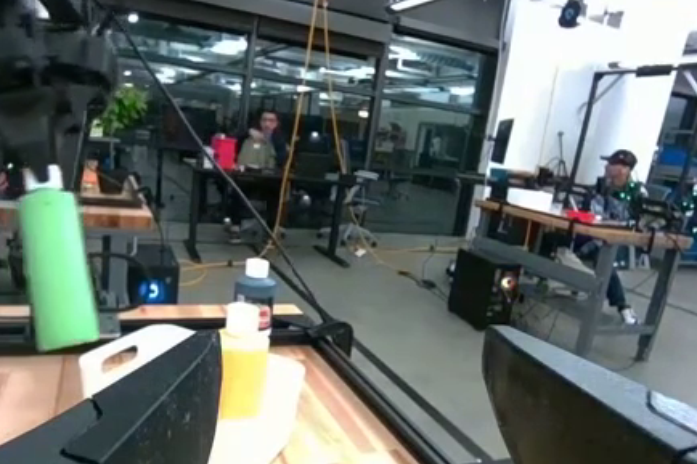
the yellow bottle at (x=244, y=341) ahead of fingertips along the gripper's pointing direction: 0.292 metres
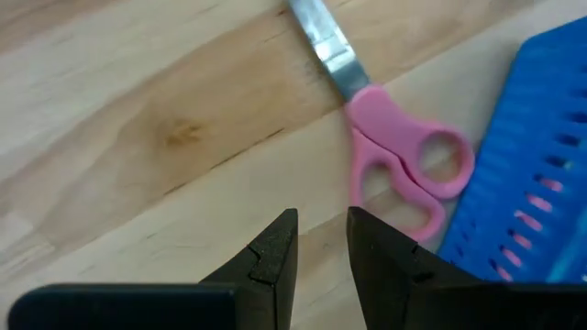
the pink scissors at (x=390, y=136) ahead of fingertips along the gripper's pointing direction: 0.024 metres
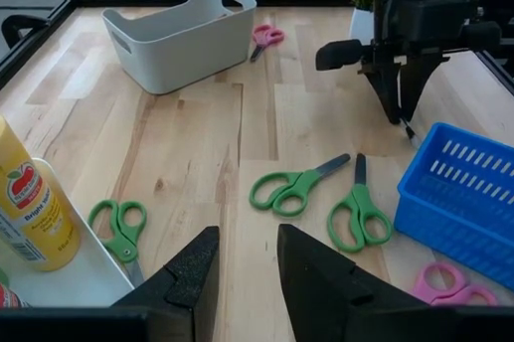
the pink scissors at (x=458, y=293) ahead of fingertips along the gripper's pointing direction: 0.112 metres
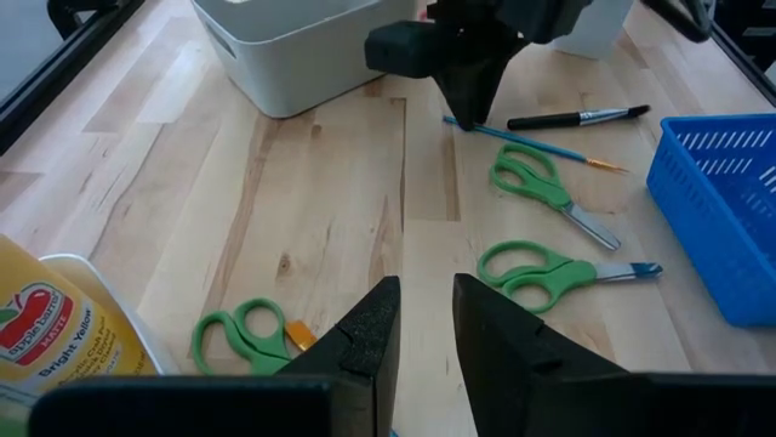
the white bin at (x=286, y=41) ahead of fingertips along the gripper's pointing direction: 0.248 metres
